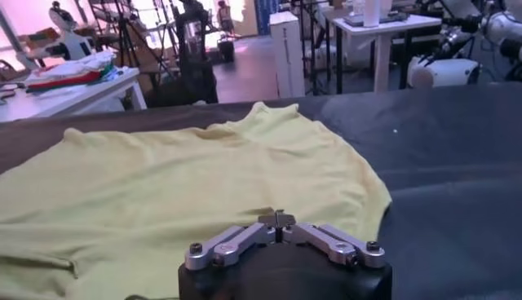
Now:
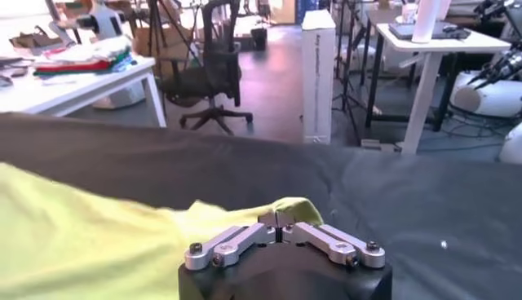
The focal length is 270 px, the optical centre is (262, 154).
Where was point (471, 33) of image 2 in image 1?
[410, 14]
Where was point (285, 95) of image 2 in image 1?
[259, 98]
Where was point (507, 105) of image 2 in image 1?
[456, 80]
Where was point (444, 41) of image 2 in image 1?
[390, 23]
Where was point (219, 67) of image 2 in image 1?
[196, 75]
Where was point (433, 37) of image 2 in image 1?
[381, 21]
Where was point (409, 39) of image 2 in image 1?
[362, 25]
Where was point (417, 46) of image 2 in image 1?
[368, 29]
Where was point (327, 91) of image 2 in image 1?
[299, 79]
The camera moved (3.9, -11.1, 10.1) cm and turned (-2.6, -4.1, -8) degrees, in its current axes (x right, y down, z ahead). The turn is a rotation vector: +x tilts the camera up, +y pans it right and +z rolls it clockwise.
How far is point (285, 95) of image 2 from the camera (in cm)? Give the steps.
Match in image 1: (259, 98)
Lens distortion: small
Corrected for the turn = (259, 98) rotated by (2.6, 4.1, 8) degrees = (287, 86)
Parallax in y = 86 - 95 = -9 px, too small to triangulate
Depth by eye ~ 286.5 cm
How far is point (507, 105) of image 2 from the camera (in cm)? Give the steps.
Match in image 1: (456, 80)
Lens distortion: small
Corrected for the turn = (456, 80) rotated by (2.6, 4.1, 8) degrees = (500, 93)
Parallax in y = 93 - 105 = -12 px
Pixels from centre = 93 - 154 = -61 px
Depth = (focal length * move down - pixels from centre * move ahead) / parallax = (270 * (-11.1) - (-61) * 10.1) / (-12) = (-2997 - (-616.1)) / (-12) = -2380.9 / (-12) = 198.4 cm
